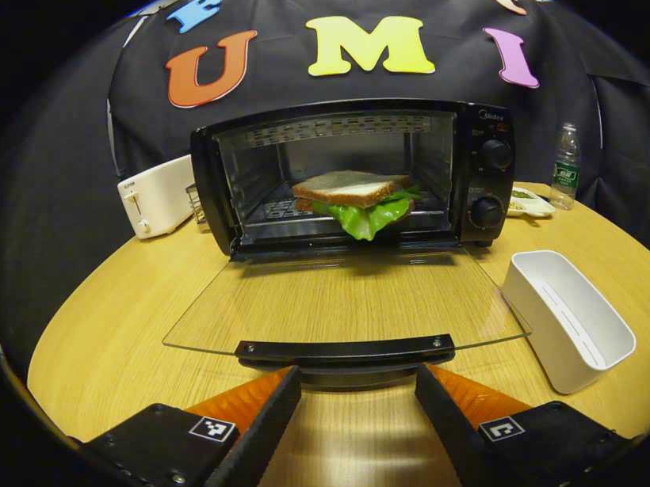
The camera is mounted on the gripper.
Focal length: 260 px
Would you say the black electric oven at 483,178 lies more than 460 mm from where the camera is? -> No.
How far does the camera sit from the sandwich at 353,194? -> Close to 238 mm.
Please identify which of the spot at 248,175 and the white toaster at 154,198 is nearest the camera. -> The spot at 248,175 is nearer.
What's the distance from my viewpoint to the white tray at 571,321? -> It's 129 mm away.
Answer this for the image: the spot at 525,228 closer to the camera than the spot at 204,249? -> Yes.
